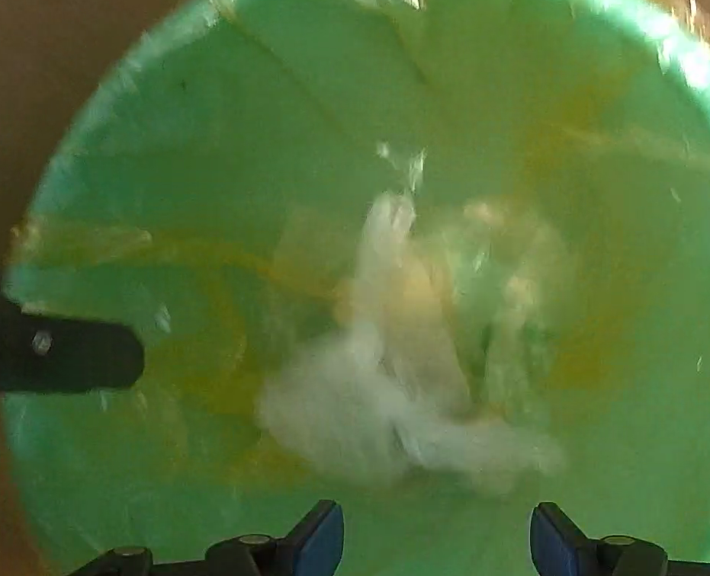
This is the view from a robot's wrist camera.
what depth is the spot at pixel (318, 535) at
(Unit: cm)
about 10.2 centimetres
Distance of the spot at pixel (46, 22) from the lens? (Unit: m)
about 0.247 metres
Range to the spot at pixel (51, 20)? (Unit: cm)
about 24.9 centimetres
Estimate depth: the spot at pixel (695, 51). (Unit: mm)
about 157 millimetres
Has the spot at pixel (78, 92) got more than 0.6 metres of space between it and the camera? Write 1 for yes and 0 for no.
0
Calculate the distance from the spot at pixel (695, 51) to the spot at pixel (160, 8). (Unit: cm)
about 28.4 centimetres
